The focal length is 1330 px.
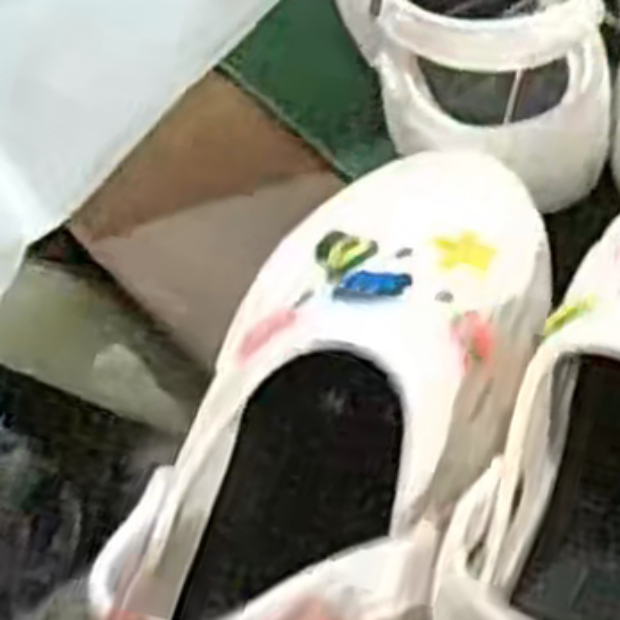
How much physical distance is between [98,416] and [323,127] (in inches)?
6.70

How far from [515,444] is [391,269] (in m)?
0.092

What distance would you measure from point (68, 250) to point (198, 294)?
0.209 feet

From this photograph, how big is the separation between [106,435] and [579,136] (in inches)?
10.30

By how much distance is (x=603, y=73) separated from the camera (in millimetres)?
555

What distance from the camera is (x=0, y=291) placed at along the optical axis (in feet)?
2.002

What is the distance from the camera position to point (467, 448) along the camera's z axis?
18.12 inches

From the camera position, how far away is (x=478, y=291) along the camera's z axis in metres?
0.463

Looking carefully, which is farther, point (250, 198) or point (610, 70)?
point (250, 198)

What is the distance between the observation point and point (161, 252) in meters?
0.626

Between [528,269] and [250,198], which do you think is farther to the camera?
[250,198]

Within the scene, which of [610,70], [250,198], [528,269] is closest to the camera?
[528,269]

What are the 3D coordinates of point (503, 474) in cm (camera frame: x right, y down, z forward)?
(6.0, 5.1, 41.6)

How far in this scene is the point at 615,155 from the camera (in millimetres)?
563

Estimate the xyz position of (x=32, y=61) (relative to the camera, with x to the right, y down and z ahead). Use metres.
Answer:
(-0.132, -0.119, 0.643)

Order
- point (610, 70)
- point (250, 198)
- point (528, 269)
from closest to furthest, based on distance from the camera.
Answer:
point (528, 269) < point (610, 70) < point (250, 198)

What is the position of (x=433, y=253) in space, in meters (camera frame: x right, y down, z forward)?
(0.044, -0.020, 0.474)

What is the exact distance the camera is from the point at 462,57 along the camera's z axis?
0.544 meters

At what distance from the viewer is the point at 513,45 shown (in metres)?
0.532

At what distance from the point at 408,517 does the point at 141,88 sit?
28.2 cm

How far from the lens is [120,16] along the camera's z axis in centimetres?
64.0
